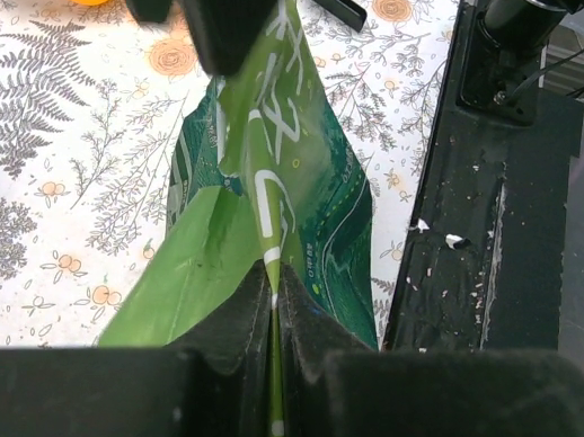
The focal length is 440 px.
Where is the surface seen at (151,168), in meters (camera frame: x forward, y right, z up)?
(0.343, -0.110, 0.039)

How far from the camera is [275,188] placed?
0.436 feet

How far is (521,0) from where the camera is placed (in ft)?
1.22

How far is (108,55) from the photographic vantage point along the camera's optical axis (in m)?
0.38

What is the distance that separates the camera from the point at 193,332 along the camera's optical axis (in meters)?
0.09

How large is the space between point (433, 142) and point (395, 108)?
44 mm

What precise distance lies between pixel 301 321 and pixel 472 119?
36.0cm

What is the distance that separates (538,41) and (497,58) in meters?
0.03

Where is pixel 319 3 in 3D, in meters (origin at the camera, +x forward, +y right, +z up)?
(0.420, 0.026, 0.204)

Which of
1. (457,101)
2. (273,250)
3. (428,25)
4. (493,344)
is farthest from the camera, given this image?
(428,25)

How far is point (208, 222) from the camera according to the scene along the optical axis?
18.4 centimetres

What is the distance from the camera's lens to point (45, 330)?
289 millimetres

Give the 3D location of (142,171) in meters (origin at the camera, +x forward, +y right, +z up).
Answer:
(0.340, -0.116, 0.036)

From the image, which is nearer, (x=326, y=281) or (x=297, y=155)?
(x=297, y=155)

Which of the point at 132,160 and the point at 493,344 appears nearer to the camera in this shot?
the point at 493,344

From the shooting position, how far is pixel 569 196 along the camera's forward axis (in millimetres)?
375

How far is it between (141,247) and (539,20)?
377 millimetres

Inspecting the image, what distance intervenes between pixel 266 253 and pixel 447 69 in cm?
36.1

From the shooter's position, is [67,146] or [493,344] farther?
[67,146]

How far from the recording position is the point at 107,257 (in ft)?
1.02

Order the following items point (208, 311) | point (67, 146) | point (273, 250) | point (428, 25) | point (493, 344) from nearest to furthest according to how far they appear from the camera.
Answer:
point (273, 250)
point (208, 311)
point (493, 344)
point (67, 146)
point (428, 25)

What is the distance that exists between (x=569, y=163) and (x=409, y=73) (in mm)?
160

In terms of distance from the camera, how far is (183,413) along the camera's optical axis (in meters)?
0.03
